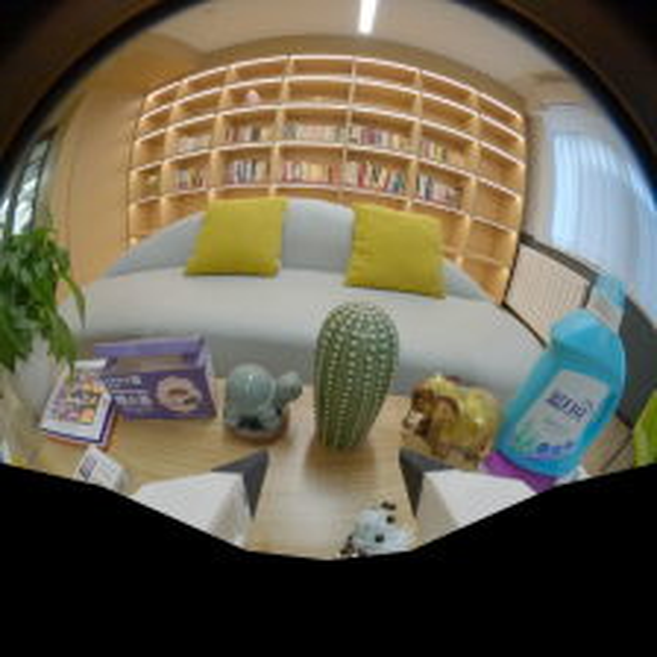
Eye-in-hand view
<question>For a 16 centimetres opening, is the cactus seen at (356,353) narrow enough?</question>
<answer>Yes</answer>
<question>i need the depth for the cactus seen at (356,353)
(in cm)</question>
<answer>I'd estimate 22.4 centimetres.</answer>
